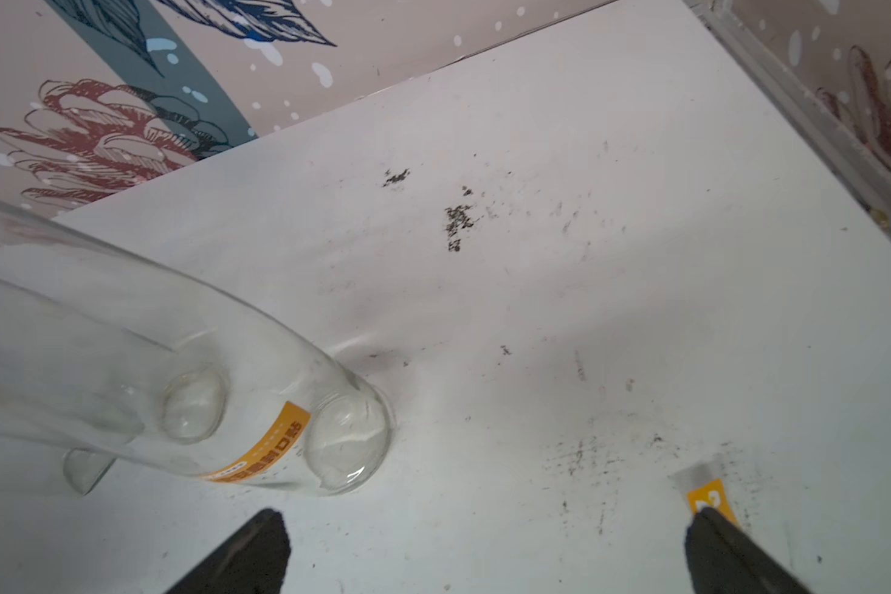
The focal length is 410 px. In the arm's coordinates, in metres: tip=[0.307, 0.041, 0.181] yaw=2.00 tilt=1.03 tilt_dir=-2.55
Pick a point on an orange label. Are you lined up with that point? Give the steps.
Orange label: pixel (265, 447)
Where the gripper would land, going straight down: (564, 549)
Offset right in the picture ≈ -0.119 m
Offset up in the picture ≈ 0.033 m
Picture right, in the arm's axes = (cos(yaw), sin(yaw)) = (cos(2.00), sin(2.00)) = (-0.416, 0.909)
Picture up, in the arm's axes = (-sin(yaw), cos(yaw)) = (-0.909, -0.416)
Move = offset right × picture right + offset up × picture up = -0.119 × (-0.416, 0.909) + 0.033 × (-0.909, -0.416) = (0.020, -0.122) m
New position = tip + move = (0.307, 0.041) + (0.020, -0.122) = (0.327, -0.081) m
Distance to move = √(0.020² + (-0.122)²) = 0.124 m
Lined up (within 0.02 m)? 0.124 ≥ 0.02, so no
